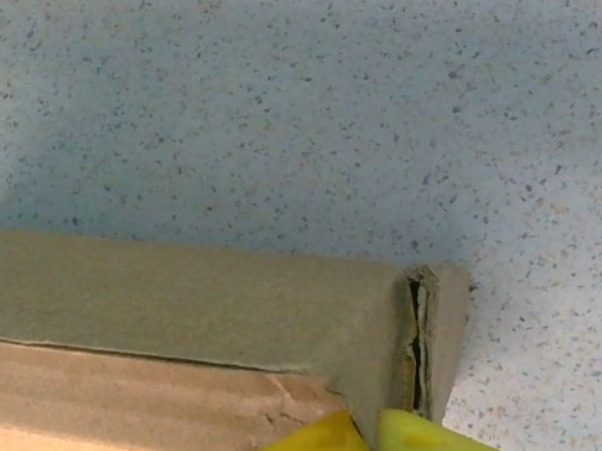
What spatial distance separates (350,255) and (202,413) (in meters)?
0.182

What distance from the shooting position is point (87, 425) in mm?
115

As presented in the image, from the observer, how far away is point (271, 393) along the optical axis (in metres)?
0.093

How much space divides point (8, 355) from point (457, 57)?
23.0 cm

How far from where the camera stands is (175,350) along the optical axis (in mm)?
102

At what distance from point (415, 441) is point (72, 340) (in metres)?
0.066

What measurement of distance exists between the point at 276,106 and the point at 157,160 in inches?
2.84

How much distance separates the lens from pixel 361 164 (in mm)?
282

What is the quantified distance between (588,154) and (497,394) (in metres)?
0.117

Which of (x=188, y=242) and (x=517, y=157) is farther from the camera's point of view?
(x=188, y=242)

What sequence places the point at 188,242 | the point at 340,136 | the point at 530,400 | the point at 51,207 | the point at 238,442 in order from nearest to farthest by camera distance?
1. the point at 238,442
2. the point at 530,400
3. the point at 340,136
4. the point at 188,242
5. the point at 51,207

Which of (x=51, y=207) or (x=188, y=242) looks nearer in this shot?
(x=188, y=242)

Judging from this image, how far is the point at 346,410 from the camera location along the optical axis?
0.291 feet

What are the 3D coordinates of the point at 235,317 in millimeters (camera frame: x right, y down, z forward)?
(-13, 18, 116)

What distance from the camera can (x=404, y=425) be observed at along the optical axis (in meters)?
0.082

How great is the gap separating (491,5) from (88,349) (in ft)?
0.800

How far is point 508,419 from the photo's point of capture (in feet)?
0.810

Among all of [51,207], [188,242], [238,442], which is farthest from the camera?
[51,207]

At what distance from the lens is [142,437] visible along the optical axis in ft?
0.364

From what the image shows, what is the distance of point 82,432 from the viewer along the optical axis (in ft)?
0.382

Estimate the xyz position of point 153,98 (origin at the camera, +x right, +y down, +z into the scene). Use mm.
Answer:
(-80, -69, 324)

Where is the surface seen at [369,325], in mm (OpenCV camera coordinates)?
(13, 19, 110)

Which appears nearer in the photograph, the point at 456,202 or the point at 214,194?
the point at 456,202
